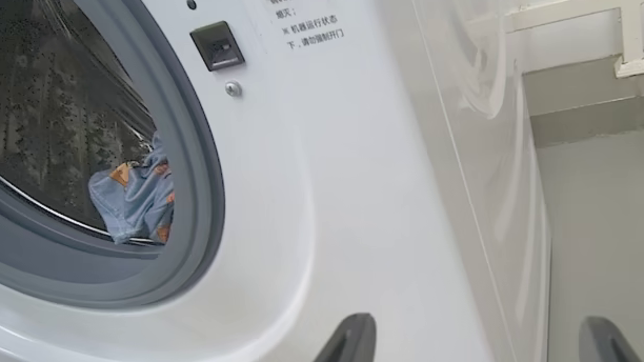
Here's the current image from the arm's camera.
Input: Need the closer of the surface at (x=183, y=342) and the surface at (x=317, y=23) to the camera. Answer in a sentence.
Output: The surface at (x=317, y=23) is the nearer one.
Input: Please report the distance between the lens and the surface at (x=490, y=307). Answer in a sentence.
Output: I'd estimate 32.7 centimetres.
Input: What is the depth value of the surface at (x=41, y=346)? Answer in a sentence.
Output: I'd say 52.2 centimetres.
